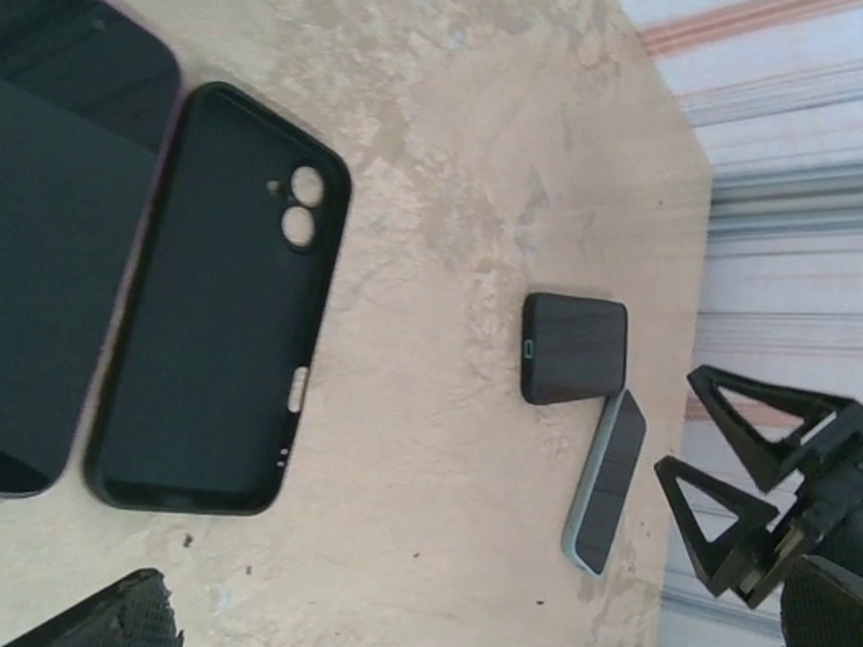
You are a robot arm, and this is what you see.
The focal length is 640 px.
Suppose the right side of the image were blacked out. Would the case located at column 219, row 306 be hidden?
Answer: no
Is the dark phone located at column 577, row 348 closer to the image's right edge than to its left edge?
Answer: yes
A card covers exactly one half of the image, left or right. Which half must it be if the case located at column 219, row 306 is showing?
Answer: right
